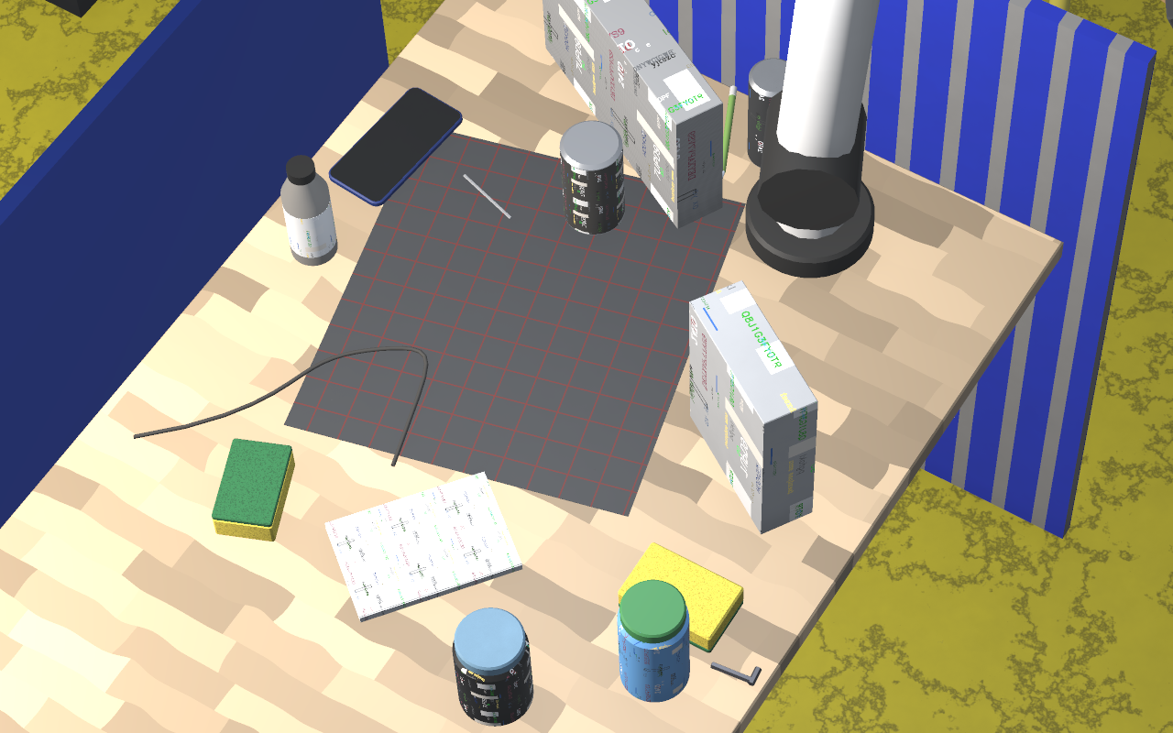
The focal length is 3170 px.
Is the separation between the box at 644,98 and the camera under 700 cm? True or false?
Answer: true
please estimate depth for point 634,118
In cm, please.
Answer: roughly 337 cm
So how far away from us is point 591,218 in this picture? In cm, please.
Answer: roughly 337 cm
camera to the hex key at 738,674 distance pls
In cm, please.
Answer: roughly 310 cm
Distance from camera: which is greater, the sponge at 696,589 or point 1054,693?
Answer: point 1054,693
